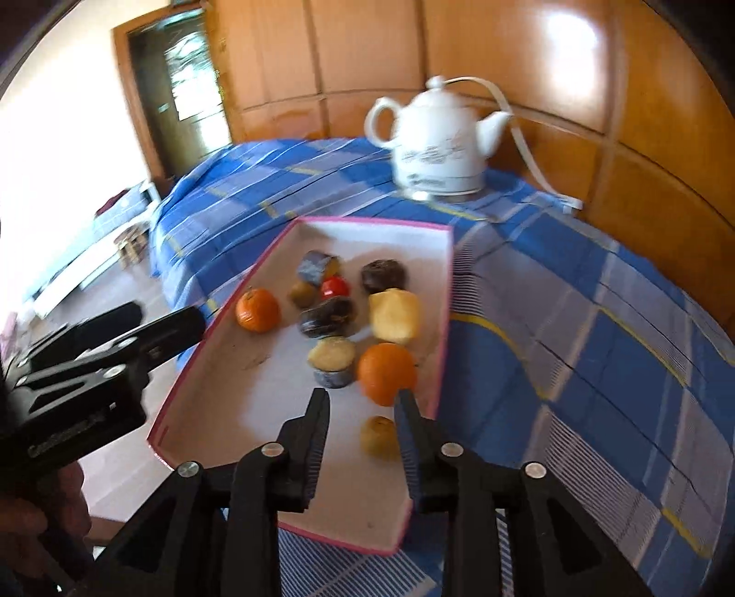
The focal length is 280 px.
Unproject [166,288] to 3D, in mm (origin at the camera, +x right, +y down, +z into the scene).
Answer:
(-315, -52, 375)

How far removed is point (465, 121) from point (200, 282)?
1.356 ft

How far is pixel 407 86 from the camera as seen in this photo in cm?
46.6

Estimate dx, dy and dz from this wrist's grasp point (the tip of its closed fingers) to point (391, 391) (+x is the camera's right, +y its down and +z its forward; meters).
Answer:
(0.017, 0.007, 0.041)

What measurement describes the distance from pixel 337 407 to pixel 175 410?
132mm

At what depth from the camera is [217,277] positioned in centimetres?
30.8

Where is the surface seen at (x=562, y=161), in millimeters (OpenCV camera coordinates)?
(351, -280, 343)

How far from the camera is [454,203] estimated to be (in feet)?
1.26

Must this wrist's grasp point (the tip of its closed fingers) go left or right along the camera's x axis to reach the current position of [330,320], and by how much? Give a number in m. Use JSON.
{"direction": "left", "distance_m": 0.024}

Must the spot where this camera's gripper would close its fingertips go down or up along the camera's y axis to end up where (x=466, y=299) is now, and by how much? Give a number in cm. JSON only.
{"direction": "up", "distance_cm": 5.5}

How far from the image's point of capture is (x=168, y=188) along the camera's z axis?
75.88 inches

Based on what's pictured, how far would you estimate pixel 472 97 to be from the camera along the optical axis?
1.270ft

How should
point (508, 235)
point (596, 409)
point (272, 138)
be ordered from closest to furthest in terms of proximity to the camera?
point (596, 409) → point (508, 235) → point (272, 138)

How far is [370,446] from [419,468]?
92 millimetres

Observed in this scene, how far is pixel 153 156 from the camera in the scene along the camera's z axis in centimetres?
166.1

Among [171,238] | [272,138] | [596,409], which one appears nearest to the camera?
[596,409]

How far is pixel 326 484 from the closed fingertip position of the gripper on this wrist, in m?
0.08

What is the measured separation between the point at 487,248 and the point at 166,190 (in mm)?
2746

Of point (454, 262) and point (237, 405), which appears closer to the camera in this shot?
point (237, 405)

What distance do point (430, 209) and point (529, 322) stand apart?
21.9 centimetres

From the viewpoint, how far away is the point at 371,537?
13.3cm

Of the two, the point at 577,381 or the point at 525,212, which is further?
the point at 525,212

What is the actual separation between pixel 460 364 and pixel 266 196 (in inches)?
18.72

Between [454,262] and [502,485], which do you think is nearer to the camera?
[502,485]

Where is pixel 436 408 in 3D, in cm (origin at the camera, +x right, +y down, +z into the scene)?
(4.4, 5.2, 15.8)

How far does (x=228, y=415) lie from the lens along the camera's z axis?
0.20m

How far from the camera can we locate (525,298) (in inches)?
9.85
